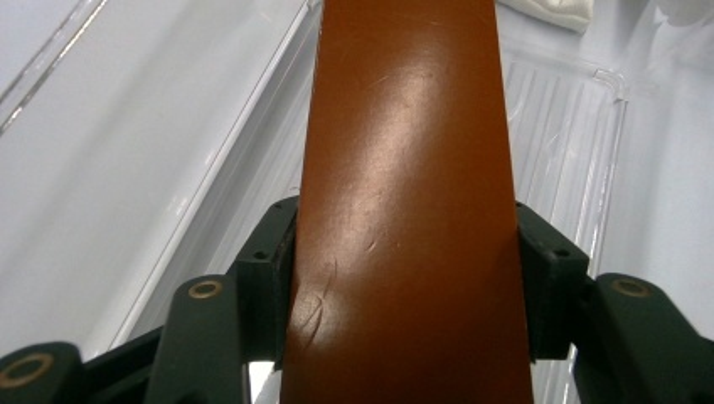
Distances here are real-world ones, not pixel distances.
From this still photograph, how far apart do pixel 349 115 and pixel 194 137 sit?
0.099 meters

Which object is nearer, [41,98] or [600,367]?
[600,367]

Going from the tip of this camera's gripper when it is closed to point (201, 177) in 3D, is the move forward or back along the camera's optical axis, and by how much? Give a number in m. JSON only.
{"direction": "forward", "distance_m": 0.043}

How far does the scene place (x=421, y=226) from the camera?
0.081 meters

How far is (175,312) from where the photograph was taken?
62 millimetres

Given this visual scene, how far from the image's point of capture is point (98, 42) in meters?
0.176

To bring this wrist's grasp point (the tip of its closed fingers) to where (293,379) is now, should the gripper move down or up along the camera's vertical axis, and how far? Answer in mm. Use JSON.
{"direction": "down", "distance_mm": 33}

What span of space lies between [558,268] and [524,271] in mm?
10

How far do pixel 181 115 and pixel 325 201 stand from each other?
115 mm

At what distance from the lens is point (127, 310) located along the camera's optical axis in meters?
0.139

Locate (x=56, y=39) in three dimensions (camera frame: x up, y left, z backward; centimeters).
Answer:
(7.9, 14.7, -17.7)

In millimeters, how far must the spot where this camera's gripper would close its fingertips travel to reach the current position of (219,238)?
75

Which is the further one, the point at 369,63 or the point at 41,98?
the point at 41,98

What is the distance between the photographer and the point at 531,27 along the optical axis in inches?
6.82

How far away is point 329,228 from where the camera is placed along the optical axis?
0.265ft

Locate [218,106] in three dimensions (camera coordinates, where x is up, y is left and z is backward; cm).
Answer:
(4.3, 6.3, -16.5)

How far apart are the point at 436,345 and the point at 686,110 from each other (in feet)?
0.556

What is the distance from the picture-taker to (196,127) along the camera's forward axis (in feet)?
0.531

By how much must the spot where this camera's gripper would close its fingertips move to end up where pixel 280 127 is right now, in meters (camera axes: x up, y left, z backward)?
(0.035, 0.044, -0.049)

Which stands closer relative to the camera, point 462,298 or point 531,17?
point 462,298

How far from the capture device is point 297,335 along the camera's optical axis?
0.073 meters

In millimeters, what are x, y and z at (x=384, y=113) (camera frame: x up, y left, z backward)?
(22, -7, -91)

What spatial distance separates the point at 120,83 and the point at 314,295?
0.515ft

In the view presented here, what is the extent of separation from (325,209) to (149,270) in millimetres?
100

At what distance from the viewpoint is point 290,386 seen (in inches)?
2.78

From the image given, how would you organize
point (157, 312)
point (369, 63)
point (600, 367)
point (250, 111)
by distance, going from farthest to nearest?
point (250, 111)
point (157, 312)
point (369, 63)
point (600, 367)

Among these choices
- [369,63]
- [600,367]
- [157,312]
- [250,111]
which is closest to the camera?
[600,367]
